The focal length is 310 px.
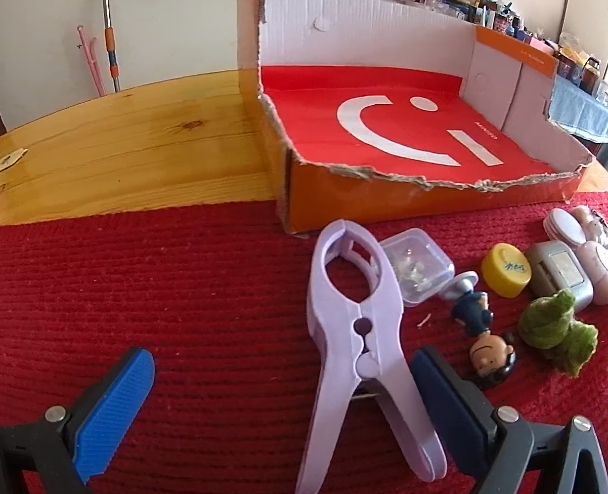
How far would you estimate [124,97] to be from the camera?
312 mm

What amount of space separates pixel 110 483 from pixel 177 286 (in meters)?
0.094

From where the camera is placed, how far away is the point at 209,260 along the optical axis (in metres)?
0.147

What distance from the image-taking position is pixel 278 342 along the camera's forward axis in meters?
0.121

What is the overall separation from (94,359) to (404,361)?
12.7 centimetres

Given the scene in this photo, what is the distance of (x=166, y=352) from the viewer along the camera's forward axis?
11.4 cm

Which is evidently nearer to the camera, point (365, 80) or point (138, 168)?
point (138, 168)

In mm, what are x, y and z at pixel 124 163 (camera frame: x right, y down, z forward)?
(-140, -68, 209)

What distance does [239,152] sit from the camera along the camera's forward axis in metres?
0.220

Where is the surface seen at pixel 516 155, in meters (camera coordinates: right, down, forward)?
(0.209, -0.091, 0.244)

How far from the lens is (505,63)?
0.246 metres

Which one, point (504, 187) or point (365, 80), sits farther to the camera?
point (365, 80)

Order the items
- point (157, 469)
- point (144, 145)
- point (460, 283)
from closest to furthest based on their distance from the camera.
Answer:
point (157, 469)
point (460, 283)
point (144, 145)

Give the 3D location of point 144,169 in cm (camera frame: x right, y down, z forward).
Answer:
(-11.6, -5.8, 20.3)

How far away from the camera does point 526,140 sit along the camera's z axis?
0.832 feet

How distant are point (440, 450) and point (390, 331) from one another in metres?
0.047

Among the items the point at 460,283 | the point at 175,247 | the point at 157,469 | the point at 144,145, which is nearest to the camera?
the point at 157,469

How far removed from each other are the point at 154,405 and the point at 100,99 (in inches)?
15.88

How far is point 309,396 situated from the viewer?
107 millimetres

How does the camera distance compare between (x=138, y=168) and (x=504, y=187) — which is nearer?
(x=504, y=187)

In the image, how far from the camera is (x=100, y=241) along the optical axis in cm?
15.0

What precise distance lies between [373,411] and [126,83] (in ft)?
4.522

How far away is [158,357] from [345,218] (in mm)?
108
